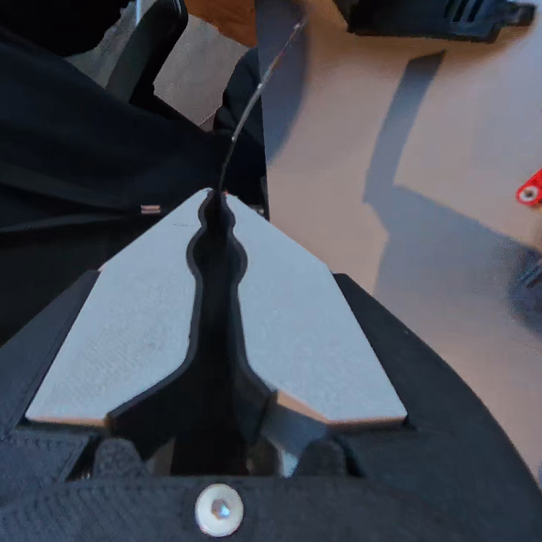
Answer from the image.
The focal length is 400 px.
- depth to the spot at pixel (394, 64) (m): 0.222
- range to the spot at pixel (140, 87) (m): 0.477
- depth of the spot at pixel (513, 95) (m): 0.182
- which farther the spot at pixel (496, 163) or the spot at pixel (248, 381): spot at pixel (496, 163)
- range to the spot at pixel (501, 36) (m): 0.185
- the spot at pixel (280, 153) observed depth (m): 0.283
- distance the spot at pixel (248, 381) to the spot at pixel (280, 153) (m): 0.234
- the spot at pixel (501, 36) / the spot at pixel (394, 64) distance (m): 0.052
